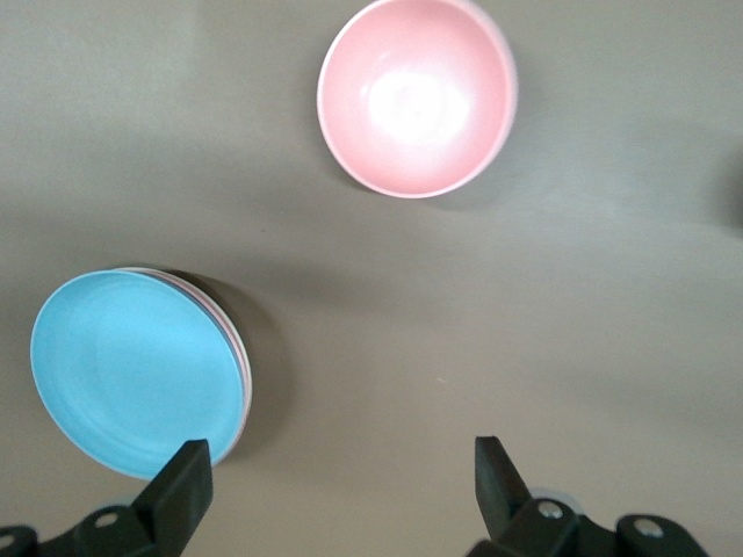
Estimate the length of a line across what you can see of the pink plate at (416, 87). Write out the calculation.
Actual size ≈ 14.4 cm
Edge pixels: (317, 98), (516, 98)
Apparent size = 516 - 317 = 199 px
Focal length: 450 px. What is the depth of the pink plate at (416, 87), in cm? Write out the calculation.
Depth = focal length * actual size / apparent size = 450 * 14.4 / 199 = 32.6 cm
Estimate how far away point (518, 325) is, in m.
0.393
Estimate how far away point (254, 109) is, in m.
0.377
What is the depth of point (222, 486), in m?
0.456
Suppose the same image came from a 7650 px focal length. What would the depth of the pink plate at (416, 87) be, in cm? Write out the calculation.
Depth = focal length * actual size / apparent size = 7650 * 14.4 / 199 = 553.6 cm
